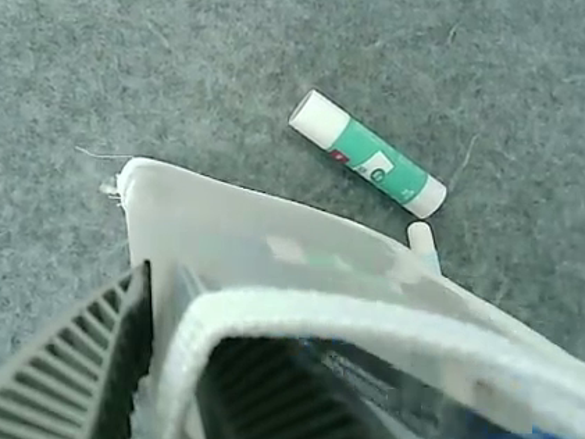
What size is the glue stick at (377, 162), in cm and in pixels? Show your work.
True span ~ 8.0 cm
Edge pixels: (299, 105), (438, 207)
Span in the image = sqrt((438 - 299)**2 + (207 - 105)**2) = 172 px
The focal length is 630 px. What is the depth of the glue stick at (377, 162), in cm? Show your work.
Depth = focal length * true span / span in the image = 630 * 8.0 / 172 = 29.3 cm
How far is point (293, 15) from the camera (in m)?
0.282
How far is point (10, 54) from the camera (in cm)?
26.4
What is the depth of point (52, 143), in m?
0.264
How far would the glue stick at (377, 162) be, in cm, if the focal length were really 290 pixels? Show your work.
Depth = focal length * true span / span in the image = 290 * 8.0 / 172 = 13.5 cm
